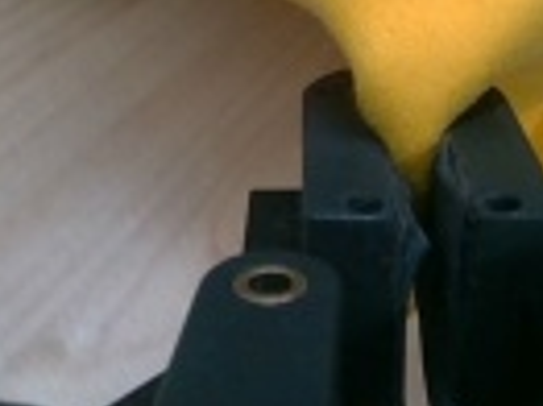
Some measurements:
the spot at pixel (101, 97) camera depth - 0.188 m
the spot at pixel (445, 76) camera depth - 0.092 m
the spot at pixel (453, 151) camera depth - 0.090 m
the spot at pixel (93, 31) camera depth - 0.195 m
